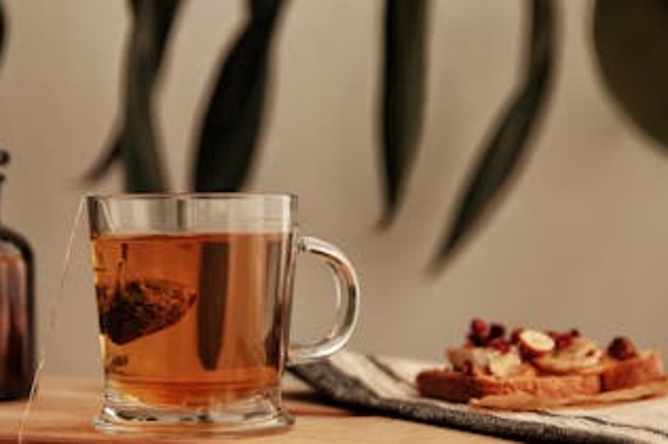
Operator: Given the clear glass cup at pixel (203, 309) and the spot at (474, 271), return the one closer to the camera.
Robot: clear glass cup at pixel (203, 309)
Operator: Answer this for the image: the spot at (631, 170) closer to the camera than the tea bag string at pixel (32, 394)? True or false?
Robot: False.
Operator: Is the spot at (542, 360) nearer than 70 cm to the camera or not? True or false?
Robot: False.
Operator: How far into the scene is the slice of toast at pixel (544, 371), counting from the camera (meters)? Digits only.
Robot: 0.895
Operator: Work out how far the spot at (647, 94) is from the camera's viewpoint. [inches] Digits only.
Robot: 33.4
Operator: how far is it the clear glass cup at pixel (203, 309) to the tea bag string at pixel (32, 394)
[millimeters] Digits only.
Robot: 89
